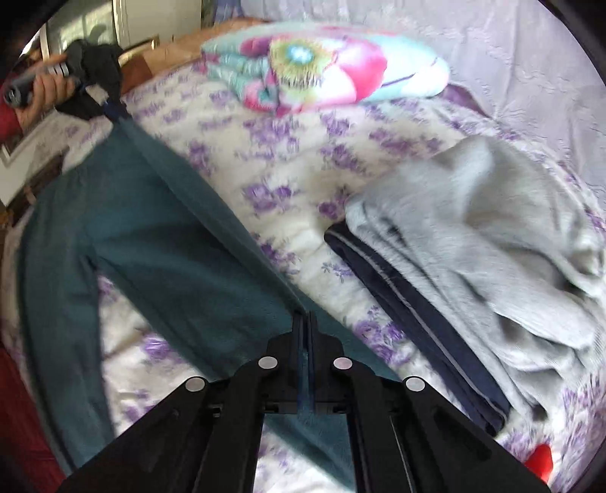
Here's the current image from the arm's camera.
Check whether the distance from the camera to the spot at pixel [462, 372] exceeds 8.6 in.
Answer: No.
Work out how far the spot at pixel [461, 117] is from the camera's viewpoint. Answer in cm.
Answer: 31.6 cm.
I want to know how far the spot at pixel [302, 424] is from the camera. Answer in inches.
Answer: 4.8 in.
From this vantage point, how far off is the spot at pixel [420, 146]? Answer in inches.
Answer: 10.8 in.
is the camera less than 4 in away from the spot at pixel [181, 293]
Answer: No.
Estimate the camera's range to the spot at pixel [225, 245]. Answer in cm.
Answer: 16.4 cm.
